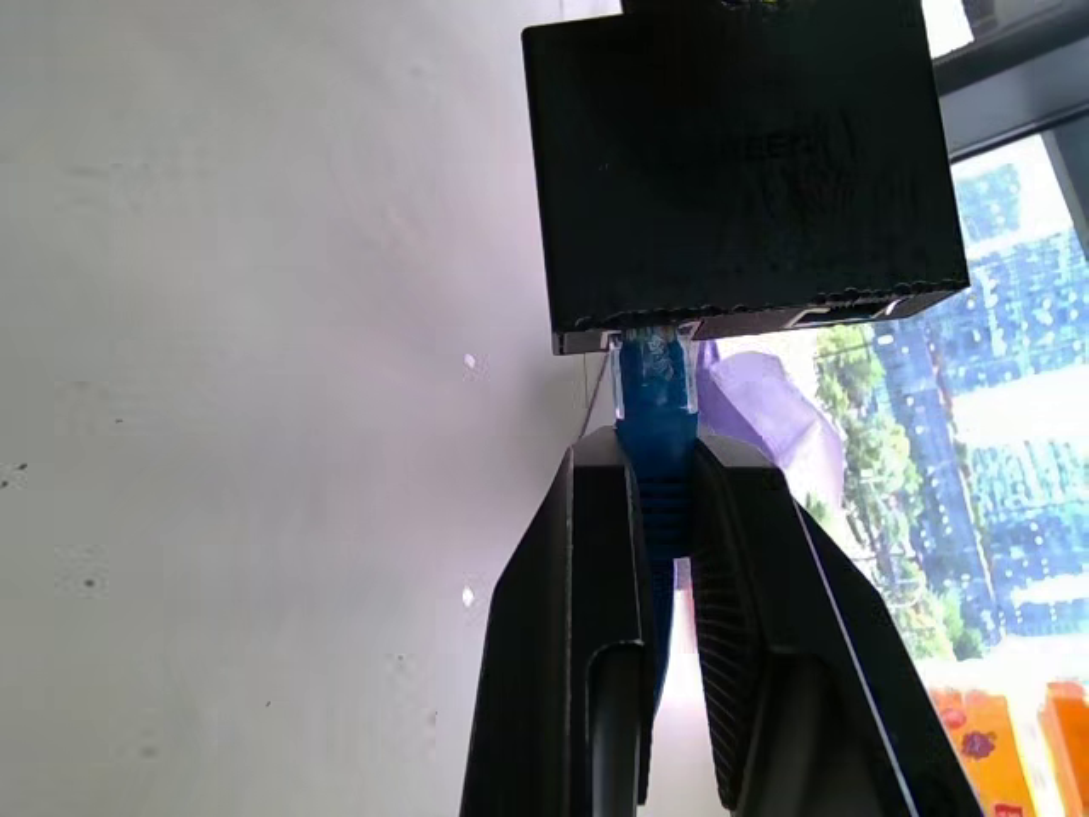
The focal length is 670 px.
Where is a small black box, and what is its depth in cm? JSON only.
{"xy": [742, 162], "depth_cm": 8.4}
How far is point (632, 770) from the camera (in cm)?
6.3
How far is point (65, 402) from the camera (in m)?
0.129
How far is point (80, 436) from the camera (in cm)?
12.9
